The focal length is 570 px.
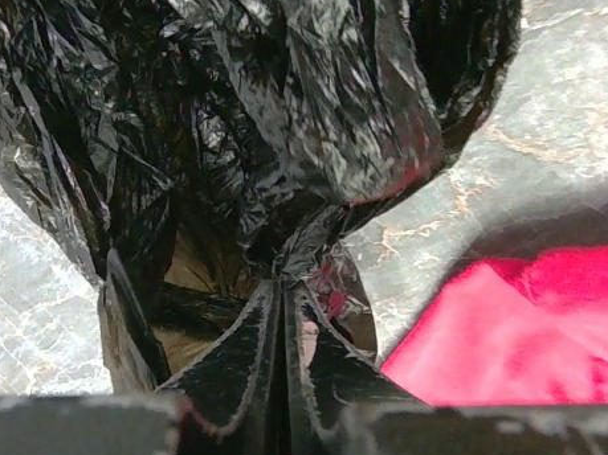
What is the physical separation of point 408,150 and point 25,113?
0.112 m

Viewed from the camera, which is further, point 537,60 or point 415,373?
point 415,373

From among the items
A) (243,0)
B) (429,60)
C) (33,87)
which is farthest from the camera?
(33,87)

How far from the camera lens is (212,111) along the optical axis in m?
0.167

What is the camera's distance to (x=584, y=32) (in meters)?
0.177

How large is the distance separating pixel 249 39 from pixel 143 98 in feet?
0.221

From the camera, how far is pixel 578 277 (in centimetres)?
17.8

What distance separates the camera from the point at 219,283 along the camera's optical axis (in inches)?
6.78

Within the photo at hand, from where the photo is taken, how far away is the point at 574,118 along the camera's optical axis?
0.187 m

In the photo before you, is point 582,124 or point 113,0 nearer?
point 113,0

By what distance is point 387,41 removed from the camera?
0.344 ft

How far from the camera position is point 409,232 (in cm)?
21.2

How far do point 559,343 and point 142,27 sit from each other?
181mm

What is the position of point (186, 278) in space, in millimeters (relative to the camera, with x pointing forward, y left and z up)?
(173, 36, -15)

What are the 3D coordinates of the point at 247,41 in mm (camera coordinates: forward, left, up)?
(106, 11, 35)

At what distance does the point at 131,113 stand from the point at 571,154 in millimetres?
142

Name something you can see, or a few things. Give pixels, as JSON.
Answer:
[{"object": "bag", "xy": [249, 101]}]

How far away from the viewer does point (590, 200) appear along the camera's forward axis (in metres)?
0.196
